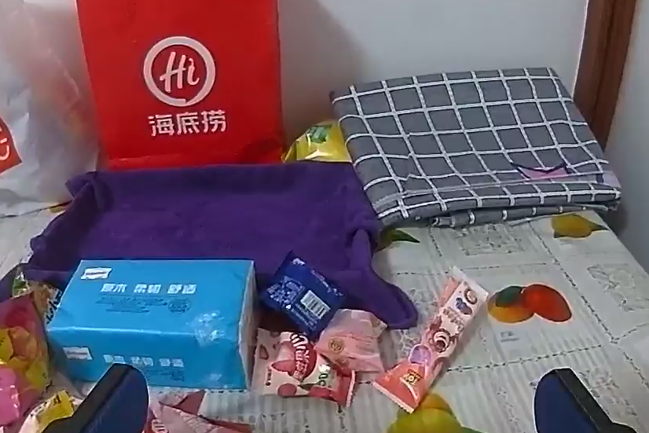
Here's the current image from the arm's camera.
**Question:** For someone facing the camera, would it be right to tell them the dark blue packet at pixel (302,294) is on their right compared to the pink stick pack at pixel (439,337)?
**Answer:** yes

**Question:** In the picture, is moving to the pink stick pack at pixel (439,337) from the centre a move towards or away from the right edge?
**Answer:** towards

